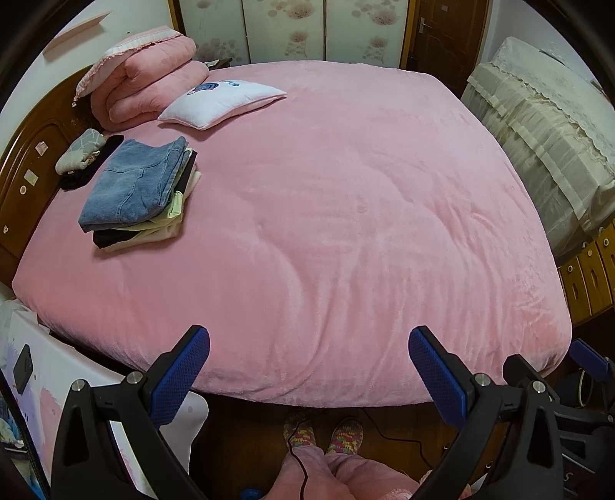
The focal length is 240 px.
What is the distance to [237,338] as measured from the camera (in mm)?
384

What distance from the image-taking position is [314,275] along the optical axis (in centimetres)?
43.1

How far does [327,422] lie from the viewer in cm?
76.8

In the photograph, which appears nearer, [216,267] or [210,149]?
[216,267]

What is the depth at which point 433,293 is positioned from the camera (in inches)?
15.79

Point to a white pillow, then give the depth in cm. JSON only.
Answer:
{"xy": [221, 102], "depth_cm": 68.2}

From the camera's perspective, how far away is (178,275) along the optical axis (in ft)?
1.436

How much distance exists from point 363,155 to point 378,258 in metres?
0.330

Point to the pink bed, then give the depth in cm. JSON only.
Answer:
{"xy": [346, 231], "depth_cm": 47.7}

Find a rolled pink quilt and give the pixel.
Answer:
(150, 77)

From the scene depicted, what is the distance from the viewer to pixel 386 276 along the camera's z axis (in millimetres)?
423

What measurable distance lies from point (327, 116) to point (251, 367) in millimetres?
791

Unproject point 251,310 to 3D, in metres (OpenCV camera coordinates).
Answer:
(-0.095, 0.088, 0.405)

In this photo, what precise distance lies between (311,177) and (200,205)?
0.925 ft

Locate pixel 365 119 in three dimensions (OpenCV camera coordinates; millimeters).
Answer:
(212, -501, 710)

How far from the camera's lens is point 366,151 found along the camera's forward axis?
0.612m

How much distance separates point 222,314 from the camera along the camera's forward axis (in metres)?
0.402

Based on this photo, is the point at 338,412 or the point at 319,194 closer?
the point at 319,194

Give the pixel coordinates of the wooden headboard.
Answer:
(27, 169)

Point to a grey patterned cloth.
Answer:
(79, 152)

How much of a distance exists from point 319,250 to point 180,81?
4.109 feet

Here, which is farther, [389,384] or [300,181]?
[300,181]
